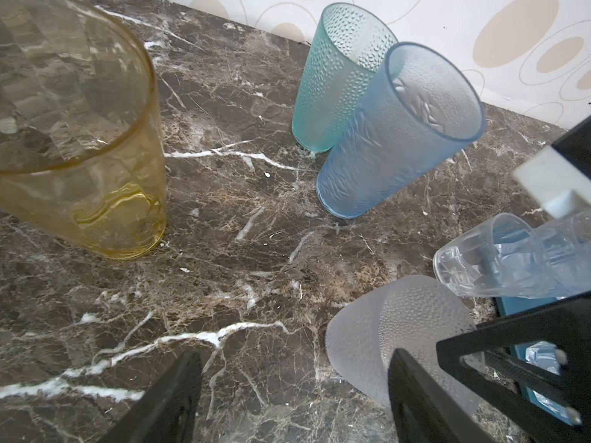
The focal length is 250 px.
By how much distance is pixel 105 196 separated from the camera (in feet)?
0.346

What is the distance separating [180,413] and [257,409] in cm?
13.9

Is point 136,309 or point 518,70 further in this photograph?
point 518,70

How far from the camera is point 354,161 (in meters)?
0.212

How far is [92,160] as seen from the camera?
85mm

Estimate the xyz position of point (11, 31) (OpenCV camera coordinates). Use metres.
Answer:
(-0.117, -0.074, 0.104)

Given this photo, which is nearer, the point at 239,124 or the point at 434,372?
the point at 434,372

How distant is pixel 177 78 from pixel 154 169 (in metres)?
0.206

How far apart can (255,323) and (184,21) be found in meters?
0.345

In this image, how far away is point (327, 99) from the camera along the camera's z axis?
0.770 ft

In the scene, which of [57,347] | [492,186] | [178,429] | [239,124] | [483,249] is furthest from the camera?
[492,186]

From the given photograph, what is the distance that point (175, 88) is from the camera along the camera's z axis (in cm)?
27.4

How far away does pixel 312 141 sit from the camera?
290 mm

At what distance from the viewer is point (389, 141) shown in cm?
17.7

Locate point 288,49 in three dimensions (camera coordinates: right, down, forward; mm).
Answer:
(-11, -227, 358)

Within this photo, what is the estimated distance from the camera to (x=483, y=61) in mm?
437

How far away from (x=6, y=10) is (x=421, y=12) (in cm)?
44.9
